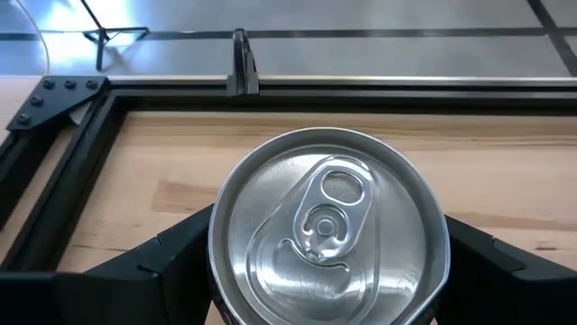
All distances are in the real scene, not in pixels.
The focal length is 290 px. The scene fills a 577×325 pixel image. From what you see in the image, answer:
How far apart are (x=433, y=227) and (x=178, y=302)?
2.76 inches

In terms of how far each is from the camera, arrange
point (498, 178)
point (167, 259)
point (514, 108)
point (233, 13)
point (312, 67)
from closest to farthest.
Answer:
point (167, 259), point (498, 178), point (514, 108), point (312, 67), point (233, 13)

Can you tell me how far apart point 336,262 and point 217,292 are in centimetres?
3.0

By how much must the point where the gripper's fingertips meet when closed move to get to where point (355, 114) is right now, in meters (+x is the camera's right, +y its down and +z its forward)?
(0.044, -0.061, 0.134)

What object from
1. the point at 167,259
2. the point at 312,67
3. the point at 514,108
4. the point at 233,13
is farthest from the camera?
the point at 233,13

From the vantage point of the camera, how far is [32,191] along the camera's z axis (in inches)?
8.62

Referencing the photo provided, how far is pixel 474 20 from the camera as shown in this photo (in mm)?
1725

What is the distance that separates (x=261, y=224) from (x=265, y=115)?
181 millimetres

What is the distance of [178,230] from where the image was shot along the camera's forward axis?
0.258 feet

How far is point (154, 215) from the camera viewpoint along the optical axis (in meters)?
0.207

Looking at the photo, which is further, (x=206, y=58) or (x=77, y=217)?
(x=206, y=58)

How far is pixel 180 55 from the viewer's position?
164.5 cm

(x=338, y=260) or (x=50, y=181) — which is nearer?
(x=338, y=260)

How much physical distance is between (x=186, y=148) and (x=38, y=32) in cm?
230.7

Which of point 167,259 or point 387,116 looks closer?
point 167,259

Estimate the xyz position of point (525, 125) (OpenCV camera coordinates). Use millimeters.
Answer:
(186, -31, 228)

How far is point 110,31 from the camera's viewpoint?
1.782 meters

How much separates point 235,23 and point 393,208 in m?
1.942

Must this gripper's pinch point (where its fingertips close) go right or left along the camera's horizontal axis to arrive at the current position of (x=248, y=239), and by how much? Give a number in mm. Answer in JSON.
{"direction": "left", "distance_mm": 21}

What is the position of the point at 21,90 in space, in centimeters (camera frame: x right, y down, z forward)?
(-24.7, -6.8, 26.5)

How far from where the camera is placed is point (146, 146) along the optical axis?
9.43 inches

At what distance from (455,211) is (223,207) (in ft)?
0.575

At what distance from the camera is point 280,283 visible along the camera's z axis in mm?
71

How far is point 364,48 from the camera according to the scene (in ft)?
5.311

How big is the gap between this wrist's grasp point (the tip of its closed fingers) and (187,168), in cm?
14.8

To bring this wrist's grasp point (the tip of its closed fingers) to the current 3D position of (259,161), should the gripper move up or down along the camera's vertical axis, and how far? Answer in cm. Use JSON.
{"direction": "up", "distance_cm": 2.0}

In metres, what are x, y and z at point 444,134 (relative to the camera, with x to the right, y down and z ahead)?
(0.122, -0.024, 0.228)
